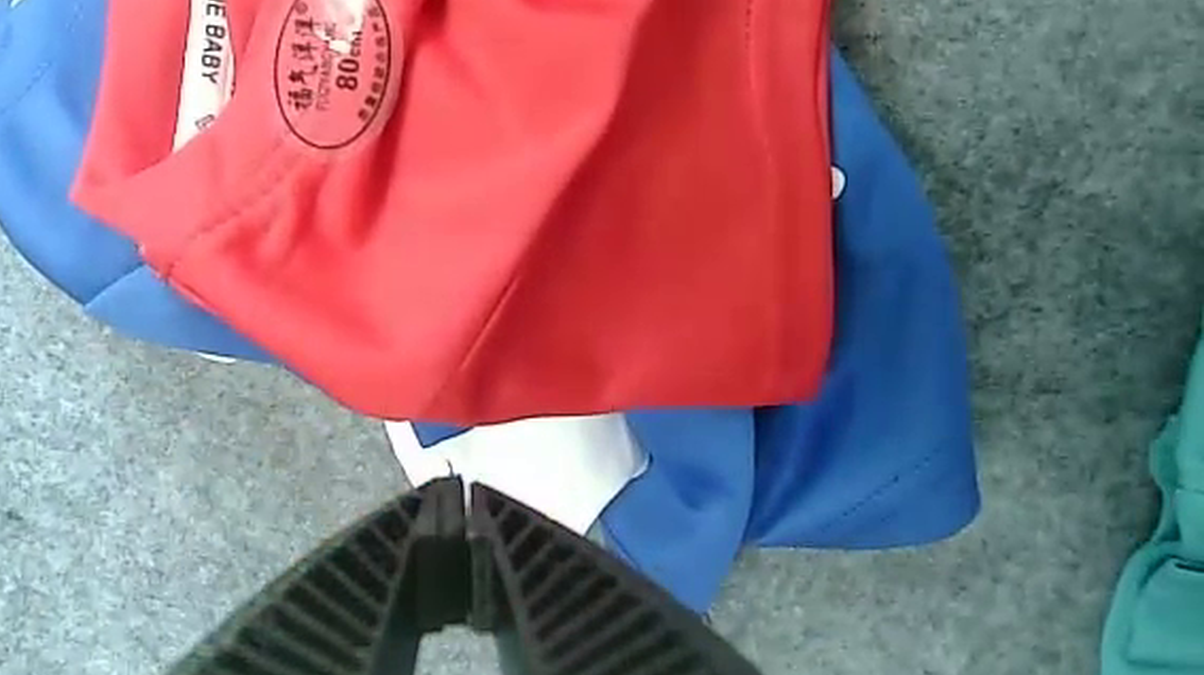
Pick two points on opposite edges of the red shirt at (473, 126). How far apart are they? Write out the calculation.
Actual size ≈ 15.2 cm
Endpoints: (92, 126), (824, 126)
Apparent size = 824 − 92 = 732 px
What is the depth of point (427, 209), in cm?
17.8
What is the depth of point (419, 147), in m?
0.182
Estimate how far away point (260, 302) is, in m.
0.167
